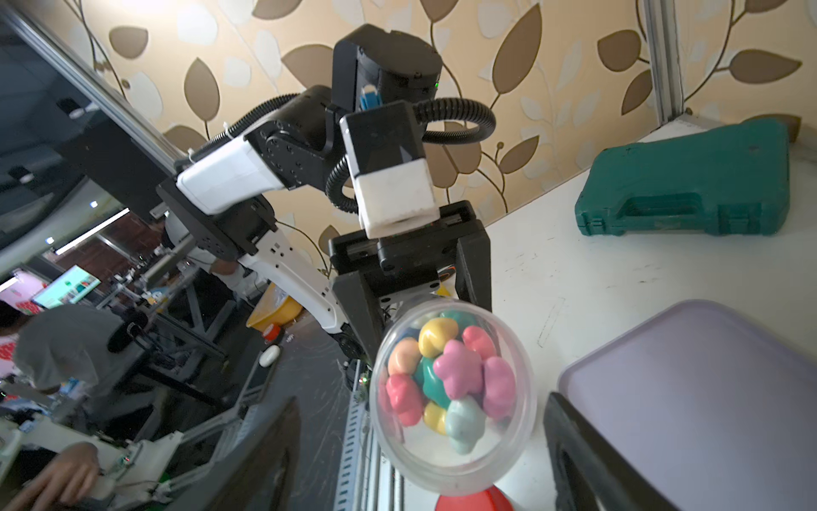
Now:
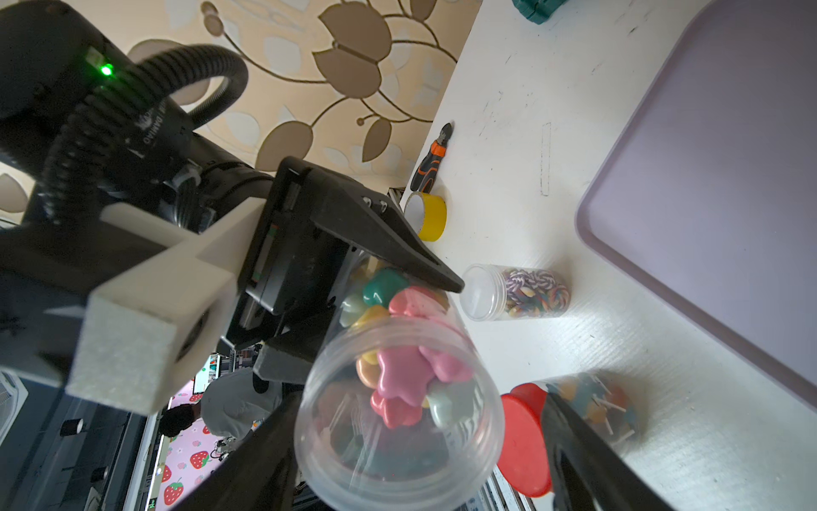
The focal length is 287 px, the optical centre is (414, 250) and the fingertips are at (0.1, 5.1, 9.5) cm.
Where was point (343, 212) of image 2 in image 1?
[478, 253]
